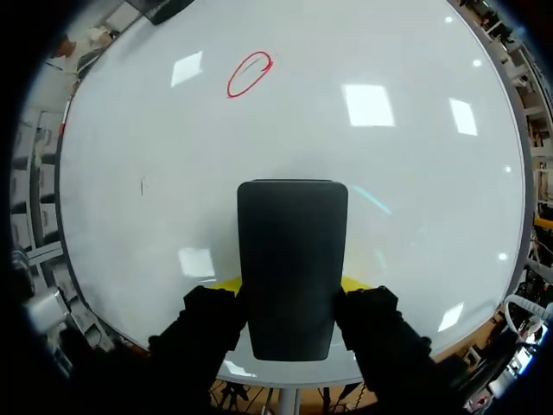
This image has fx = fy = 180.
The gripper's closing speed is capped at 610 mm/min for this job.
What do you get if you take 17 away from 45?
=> Taking 17 away from 45 leaves 28.
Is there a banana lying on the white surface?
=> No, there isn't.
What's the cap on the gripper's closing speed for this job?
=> The closing speed is capped at 610 mm/min.
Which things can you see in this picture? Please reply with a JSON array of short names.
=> ["white glossy surface", "black rectangular object", "black gripper fingers", "red hand-drawn loop", "light reflections", "cables"]
I need the actual distance from the point at (293, 260) to the spot at (303, 72), not the on-screen one. Answer in millimetres. A rough figure will do. Return JSON.
=> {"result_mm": 115}
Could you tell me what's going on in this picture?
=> A black gripper with yellow parts is around a dark rectangular object above a glossy white surface that has a red loop drawn on it.
